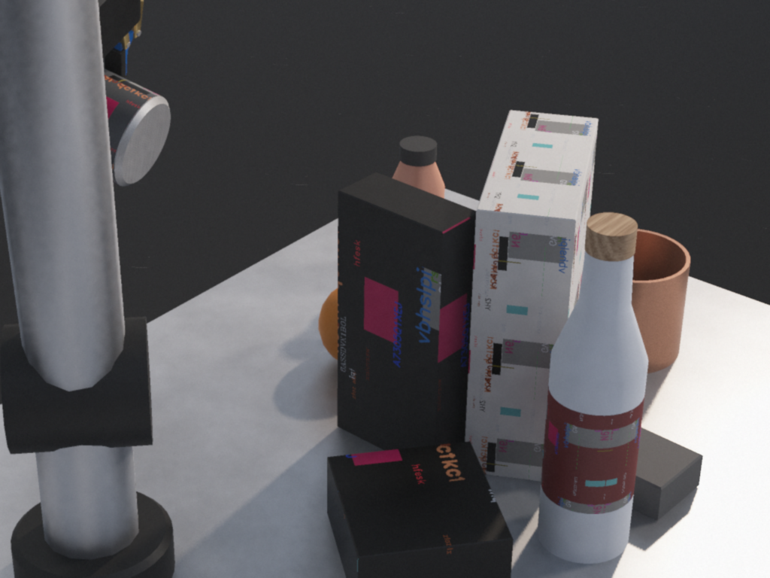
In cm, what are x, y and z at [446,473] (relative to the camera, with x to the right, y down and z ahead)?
(4.0, 11.9, 108.1)

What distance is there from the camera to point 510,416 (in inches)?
44.54

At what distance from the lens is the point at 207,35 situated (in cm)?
358.1

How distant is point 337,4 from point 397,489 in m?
2.806

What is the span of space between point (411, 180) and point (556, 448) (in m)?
0.352

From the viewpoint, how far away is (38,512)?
3.473ft

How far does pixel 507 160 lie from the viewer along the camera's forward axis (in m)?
1.123

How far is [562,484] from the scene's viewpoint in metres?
1.055

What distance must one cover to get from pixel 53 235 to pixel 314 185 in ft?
6.880

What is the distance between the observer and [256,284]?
54.52 inches

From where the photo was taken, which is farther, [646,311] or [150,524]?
[646,311]

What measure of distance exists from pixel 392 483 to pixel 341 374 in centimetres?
13.4

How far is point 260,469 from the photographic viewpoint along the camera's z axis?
116.1cm

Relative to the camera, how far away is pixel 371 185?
44.06 inches

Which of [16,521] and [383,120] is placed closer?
[16,521]

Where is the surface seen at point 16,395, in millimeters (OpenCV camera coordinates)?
(-209, 60, 949)

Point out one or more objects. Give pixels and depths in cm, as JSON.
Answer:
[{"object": "box", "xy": [416, 515], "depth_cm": 104.2}]

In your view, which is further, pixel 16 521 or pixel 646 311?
pixel 646 311
